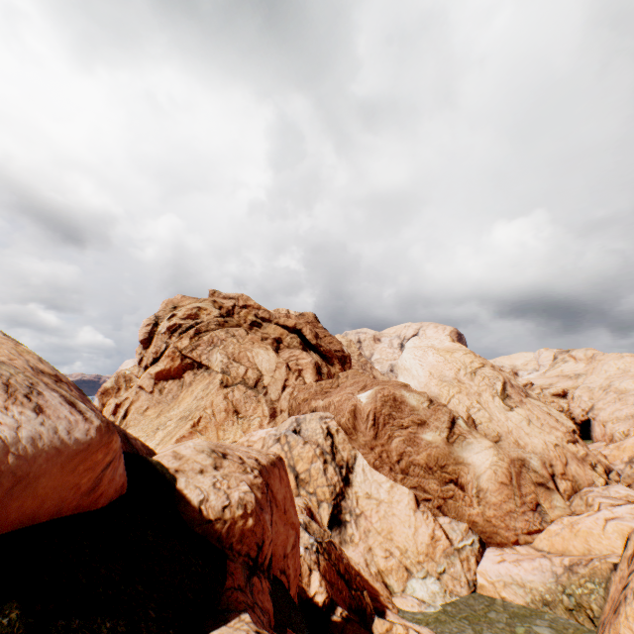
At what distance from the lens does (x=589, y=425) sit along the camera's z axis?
57938 millimetres

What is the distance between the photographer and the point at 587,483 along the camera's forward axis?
27.8 metres

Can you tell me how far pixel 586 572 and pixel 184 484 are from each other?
77.4 ft

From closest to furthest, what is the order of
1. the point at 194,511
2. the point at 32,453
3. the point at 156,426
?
the point at 32,453 < the point at 194,511 < the point at 156,426

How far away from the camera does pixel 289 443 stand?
90.5 feet

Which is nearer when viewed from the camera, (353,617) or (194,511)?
(194,511)

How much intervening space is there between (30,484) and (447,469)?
28.2 meters

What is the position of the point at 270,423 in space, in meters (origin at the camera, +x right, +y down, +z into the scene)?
(-5.13, 11.86, 35.31)

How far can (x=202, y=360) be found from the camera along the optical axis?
3859 cm

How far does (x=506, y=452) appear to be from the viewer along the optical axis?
26.4m

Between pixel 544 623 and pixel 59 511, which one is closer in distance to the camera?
pixel 59 511

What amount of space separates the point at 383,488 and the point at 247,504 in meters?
23.0

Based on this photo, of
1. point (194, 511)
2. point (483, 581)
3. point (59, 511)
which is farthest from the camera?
point (483, 581)

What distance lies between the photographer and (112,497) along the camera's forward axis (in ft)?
15.4

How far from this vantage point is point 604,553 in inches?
776

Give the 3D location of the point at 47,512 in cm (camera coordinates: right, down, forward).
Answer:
(-305, 221, 358)

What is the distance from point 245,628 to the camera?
167 inches

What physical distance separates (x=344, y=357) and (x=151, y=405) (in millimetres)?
30504

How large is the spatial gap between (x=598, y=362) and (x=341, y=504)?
234ft

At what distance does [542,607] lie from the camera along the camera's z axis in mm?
18734

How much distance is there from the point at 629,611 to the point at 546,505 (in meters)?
14.5

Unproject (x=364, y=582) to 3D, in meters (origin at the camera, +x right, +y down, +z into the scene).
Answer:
(2.81, 15.88, 18.92)

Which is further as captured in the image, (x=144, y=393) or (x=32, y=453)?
(x=144, y=393)
